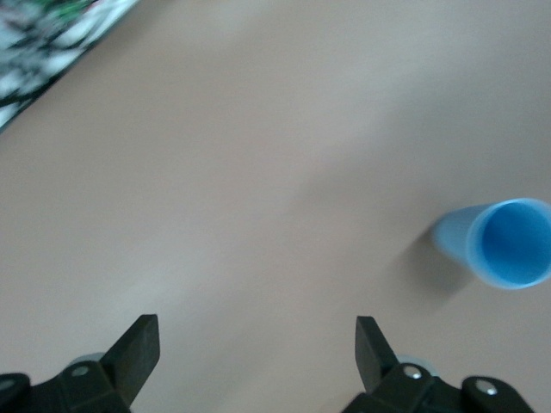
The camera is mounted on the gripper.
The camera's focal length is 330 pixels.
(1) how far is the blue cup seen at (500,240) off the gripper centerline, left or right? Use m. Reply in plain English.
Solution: The lateral shift required before the jaws line up with the blue cup seen at (500,240) is 0.256m to the right.
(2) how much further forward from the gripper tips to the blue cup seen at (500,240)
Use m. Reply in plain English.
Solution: Depth-wise, along the approach, the blue cup seen at (500,240) lies in front of the fingers by 0.204m.
